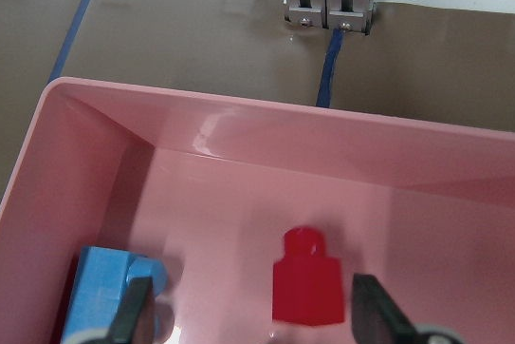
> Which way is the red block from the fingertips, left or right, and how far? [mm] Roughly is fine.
right by 44 mm
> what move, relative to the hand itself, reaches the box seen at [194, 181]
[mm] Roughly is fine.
left by 31 mm / up by 3 mm / forward by 182 mm
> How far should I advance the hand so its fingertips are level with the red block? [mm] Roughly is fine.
120 mm
